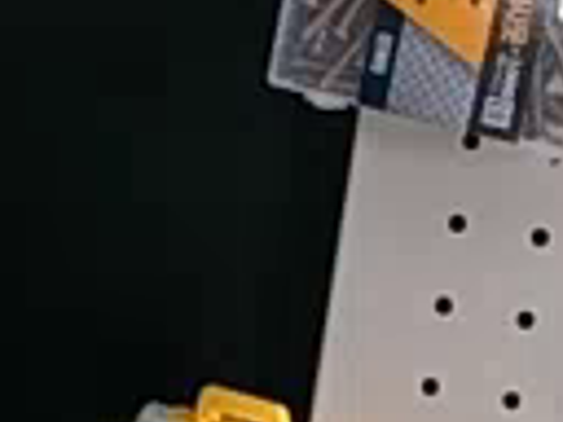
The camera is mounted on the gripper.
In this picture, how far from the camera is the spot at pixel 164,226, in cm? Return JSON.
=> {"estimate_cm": 37.5}
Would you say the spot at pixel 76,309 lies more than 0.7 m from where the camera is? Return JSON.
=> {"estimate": false}
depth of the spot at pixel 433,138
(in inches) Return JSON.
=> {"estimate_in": 13.1}
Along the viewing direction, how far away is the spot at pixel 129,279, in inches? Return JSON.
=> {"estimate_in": 14.9}
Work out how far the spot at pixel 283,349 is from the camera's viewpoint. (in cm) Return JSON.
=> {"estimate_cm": 36.5}
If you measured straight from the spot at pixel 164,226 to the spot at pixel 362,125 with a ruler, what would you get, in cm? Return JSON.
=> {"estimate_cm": 8.6}
